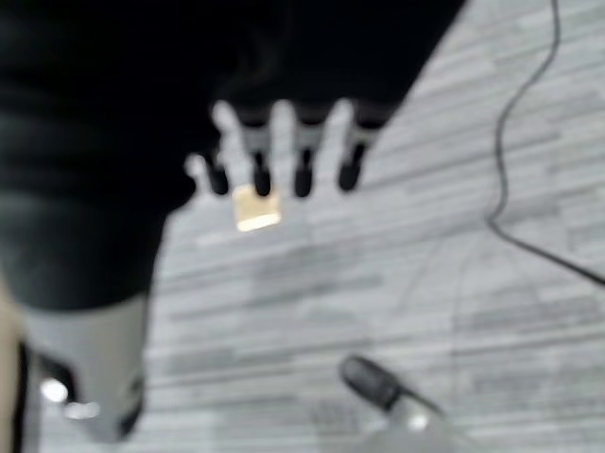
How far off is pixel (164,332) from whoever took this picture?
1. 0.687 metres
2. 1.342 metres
1. 0.687 metres
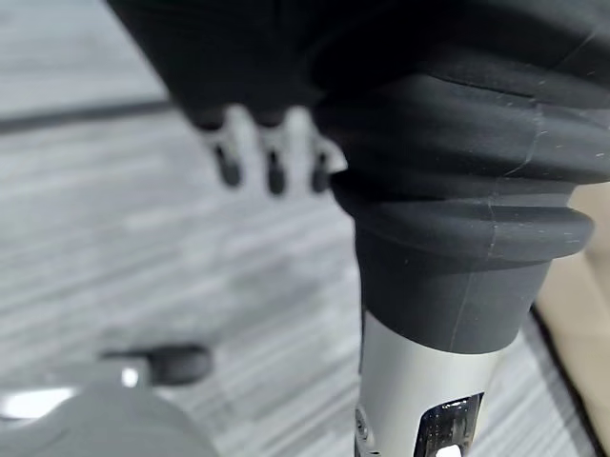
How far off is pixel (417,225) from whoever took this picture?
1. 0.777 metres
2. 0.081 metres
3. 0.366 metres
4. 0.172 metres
2. 0.081 metres
